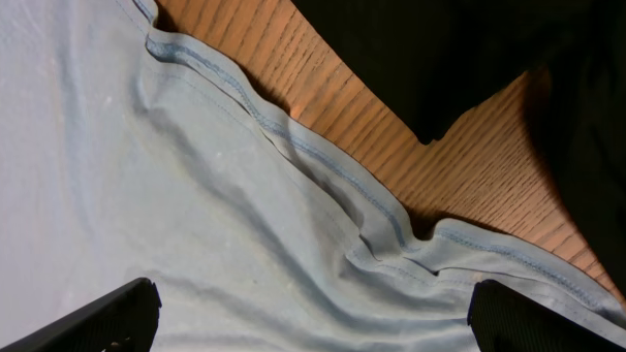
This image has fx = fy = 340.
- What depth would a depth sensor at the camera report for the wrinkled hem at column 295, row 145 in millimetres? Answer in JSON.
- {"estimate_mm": 211}
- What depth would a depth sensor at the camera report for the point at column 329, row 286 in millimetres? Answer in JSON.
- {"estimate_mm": 238}
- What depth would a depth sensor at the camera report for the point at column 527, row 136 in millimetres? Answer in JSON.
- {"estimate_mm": 184}
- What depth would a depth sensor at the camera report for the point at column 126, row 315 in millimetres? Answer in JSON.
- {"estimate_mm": 80}
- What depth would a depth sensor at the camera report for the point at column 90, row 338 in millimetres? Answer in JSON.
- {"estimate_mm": 68}
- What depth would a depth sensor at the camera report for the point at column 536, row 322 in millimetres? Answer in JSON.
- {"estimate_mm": 69}
